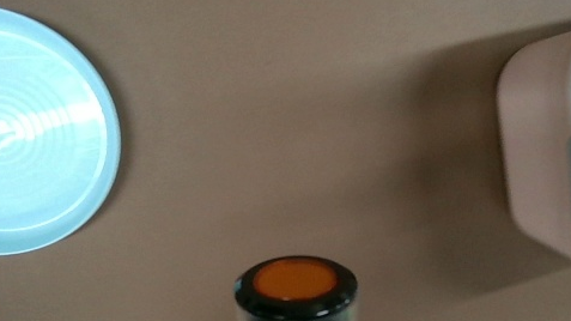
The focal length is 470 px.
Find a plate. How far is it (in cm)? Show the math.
Location: (32, 143)
Opposite edges: (32, 20), (32, 249)
Span in the image = 249 - 20 = 229 px
Actual span: about 17.4 cm
Depth = focal length * actual span / span in the image = 470 * 17.4 / 229 = 35.7 cm
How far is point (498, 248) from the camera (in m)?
0.486
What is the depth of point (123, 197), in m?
0.389
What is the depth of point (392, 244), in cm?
45.6
